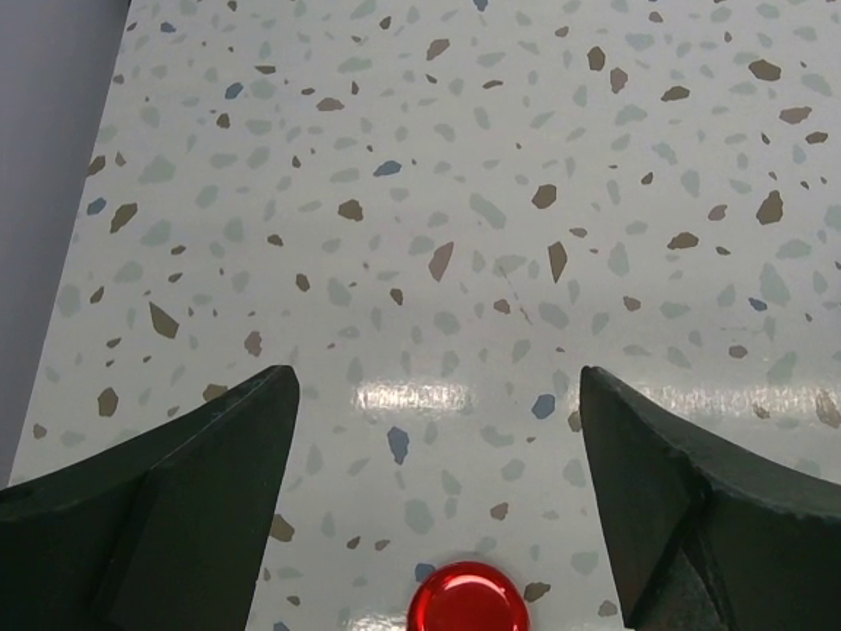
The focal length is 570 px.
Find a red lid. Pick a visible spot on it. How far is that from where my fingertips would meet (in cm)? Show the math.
Where the fingertips would meet: pixel (436, 379), depth ≈ 14.8 cm
Red lid: pixel (467, 599), depth ≈ 29.3 cm
Ahead = object depth - fingertip depth = 29.3 - 14.8 = 14.5 cm
Right of the fingertips ≈ 0.8 cm
Down from the fingertips ≈ 13.9 cm
Distance = √(ahead² + right² + down²) = √(14.5² + 0.8² + 13.9²) = 20.1 cm
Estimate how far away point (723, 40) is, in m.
0.39
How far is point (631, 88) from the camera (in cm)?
39.1
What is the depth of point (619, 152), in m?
0.38
